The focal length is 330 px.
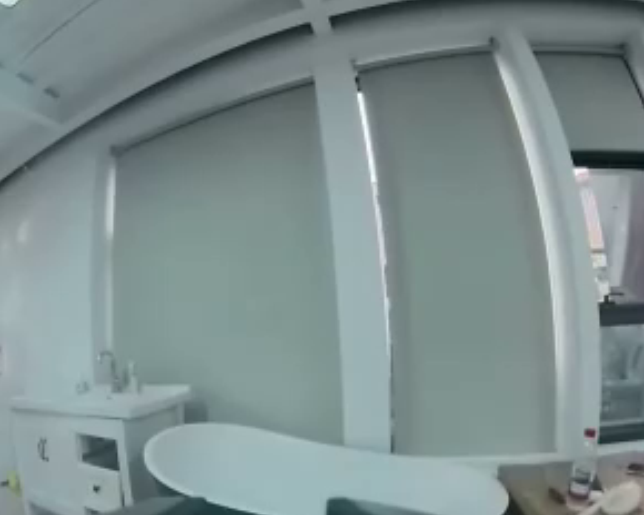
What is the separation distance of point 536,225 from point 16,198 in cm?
389.1

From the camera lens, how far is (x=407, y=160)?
177.1cm

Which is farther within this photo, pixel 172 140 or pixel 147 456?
pixel 172 140

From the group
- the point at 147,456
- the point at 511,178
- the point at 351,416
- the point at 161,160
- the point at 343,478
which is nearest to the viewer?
the point at 147,456

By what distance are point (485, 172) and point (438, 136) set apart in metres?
0.30

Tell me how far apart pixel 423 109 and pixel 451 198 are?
525mm

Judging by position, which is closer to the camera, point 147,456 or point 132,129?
point 147,456

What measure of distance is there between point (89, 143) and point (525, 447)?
3346 mm

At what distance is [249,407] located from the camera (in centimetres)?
163.1

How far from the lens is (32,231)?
219.1 cm

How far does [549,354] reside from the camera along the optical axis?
4.642 feet

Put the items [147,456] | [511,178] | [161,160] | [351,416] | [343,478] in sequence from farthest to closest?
[161,160], [511,178], [351,416], [343,478], [147,456]

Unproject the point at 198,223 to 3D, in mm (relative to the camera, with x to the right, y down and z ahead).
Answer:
(-734, -228, 1966)

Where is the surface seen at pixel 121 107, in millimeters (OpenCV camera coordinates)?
(-1403, -1174, 2177)

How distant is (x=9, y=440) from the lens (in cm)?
162.0

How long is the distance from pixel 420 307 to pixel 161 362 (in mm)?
1523

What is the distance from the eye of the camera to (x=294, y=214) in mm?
1831

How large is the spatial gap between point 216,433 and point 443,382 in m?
1.09

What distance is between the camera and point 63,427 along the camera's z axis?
1.15 m

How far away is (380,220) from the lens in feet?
5.66

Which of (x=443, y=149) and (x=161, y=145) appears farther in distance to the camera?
(x=161, y=145)

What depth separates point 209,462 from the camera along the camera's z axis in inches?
47.31

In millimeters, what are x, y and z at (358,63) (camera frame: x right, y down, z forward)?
(235, -1128, 1924)
